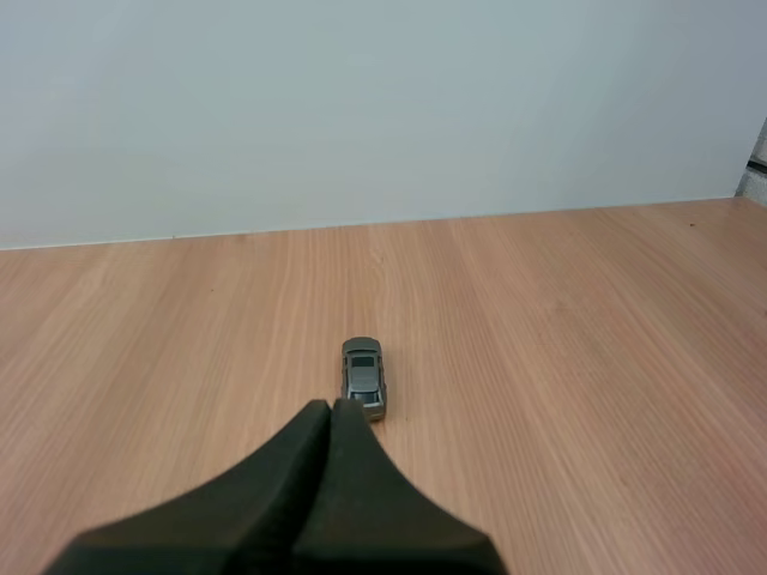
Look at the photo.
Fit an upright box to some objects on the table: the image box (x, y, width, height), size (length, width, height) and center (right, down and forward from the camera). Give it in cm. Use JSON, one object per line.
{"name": "gray toy car", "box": [342, 337, 45, 83], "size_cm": [5.8, 2.5, 2.3], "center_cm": [-1.2, 5.7, 28.8]}

